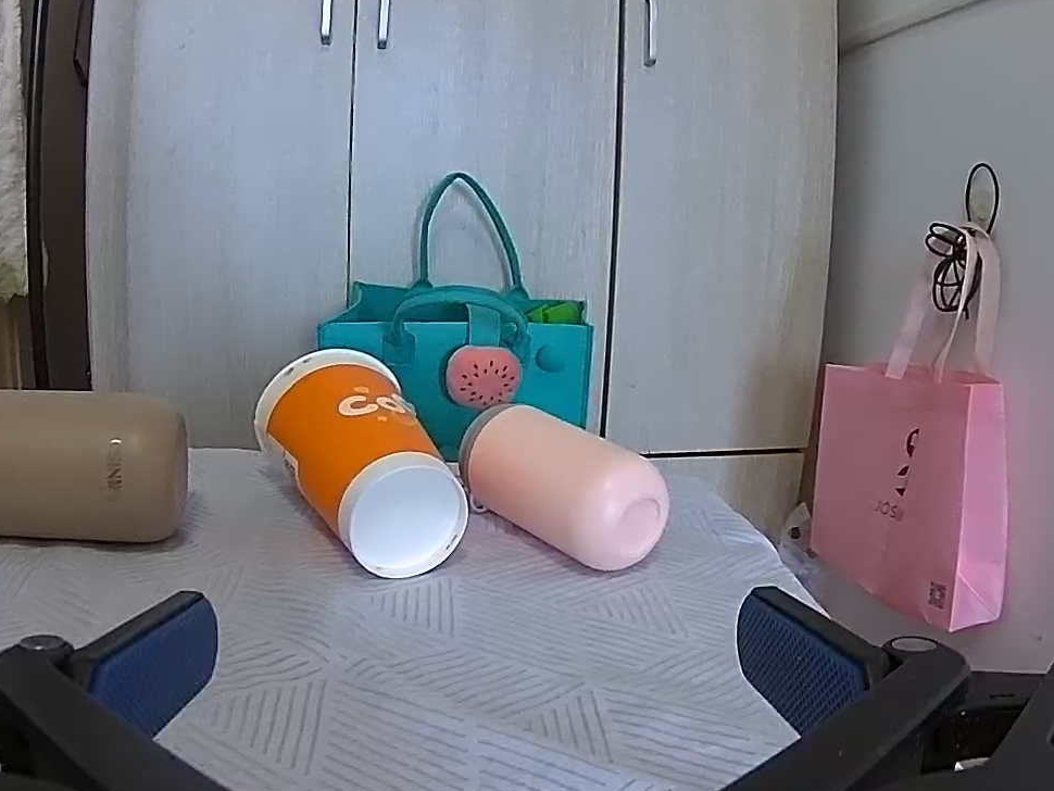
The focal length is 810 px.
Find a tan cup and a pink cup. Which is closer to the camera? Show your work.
Tan cup: pixel (85, 467), depth ≈ 34.7 cm
Pink cup: pixel (568, 489), depth ≈ 38.5 cm
Comparison: 34.7 < 38.5
Answer: tan cup
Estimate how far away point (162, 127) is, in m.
0.938
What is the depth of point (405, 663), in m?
0.301
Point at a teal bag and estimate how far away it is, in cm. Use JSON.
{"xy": [465, 353], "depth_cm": 84.2}
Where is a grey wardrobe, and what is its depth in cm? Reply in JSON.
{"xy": [465, 38], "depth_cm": 96.3}
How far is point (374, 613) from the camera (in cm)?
33.6
